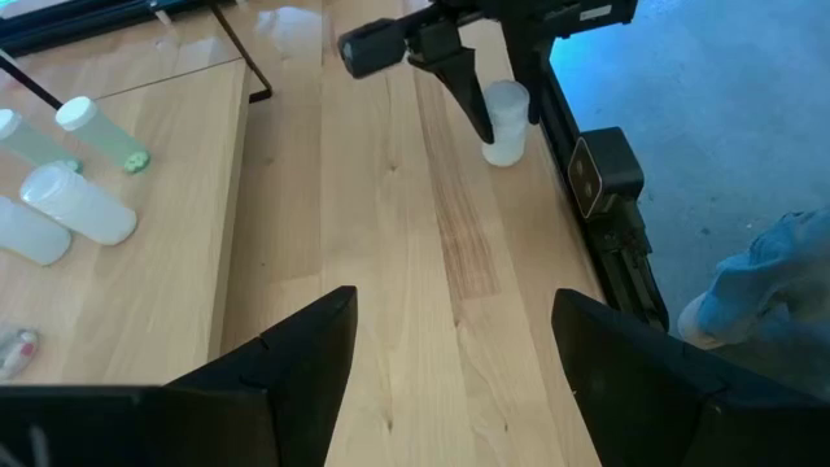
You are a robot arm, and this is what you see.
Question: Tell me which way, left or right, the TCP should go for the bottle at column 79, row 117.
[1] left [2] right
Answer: [1]

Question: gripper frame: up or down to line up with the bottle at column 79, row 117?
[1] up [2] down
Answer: [1]

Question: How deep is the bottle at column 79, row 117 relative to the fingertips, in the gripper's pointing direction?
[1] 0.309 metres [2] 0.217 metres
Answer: [2]

